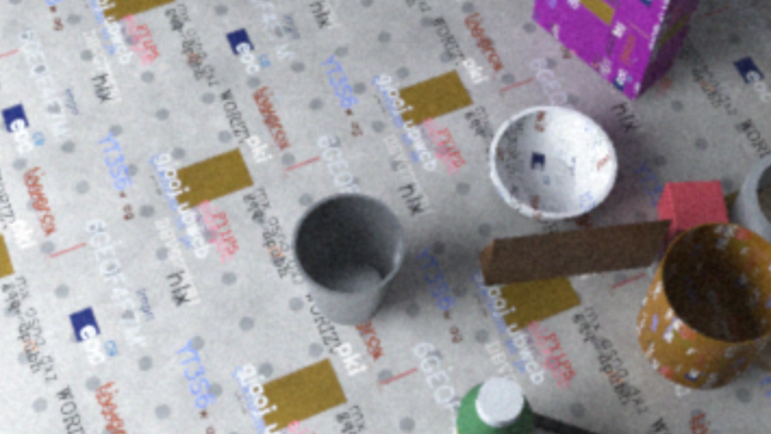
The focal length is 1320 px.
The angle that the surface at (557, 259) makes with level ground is 90°.
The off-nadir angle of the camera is 26°.
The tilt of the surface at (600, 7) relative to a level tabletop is 90°.
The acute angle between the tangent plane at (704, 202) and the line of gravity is 90°.
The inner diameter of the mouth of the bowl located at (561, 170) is 9.6 cm.
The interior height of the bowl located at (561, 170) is 3.4 cm.
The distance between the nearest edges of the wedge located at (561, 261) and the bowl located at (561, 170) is 1.5 cm.
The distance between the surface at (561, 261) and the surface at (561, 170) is 10.1 cm.
